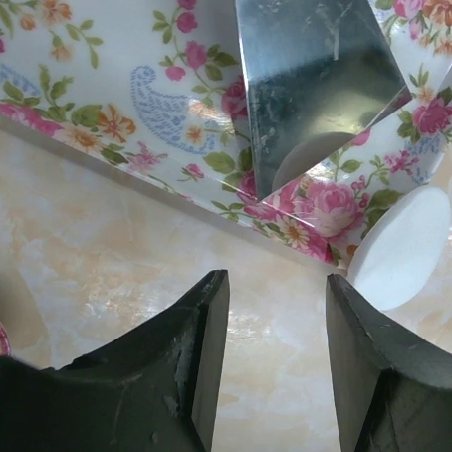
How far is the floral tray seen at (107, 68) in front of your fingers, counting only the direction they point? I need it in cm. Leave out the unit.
6.5

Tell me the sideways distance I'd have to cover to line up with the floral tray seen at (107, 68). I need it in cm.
6.2 to the left

